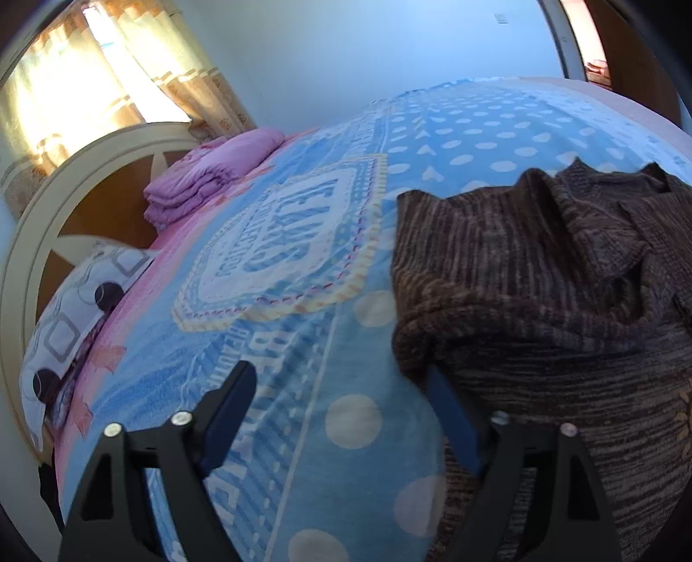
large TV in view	Nope
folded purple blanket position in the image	(212,172)
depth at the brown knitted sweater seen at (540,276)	12cm
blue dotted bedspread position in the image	(328,311)
